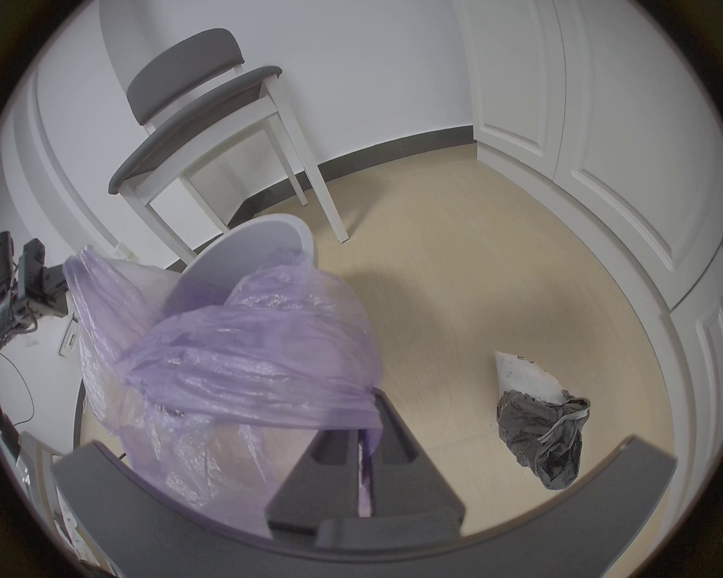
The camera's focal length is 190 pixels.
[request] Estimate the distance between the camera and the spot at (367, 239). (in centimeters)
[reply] 50.6
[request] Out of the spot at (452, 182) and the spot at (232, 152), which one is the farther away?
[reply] spot at (232, 152)
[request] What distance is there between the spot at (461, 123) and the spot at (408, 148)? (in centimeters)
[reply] 29.9
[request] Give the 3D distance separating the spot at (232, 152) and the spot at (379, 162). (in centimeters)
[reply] 67.7
